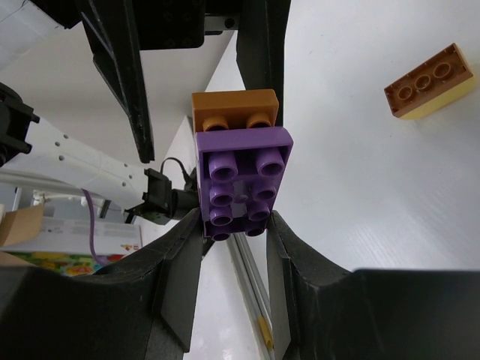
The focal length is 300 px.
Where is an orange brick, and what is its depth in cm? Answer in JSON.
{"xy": [234, 107], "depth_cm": 10.3}
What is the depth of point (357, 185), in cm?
32.2
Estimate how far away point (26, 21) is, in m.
0.223
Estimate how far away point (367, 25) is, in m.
0.352
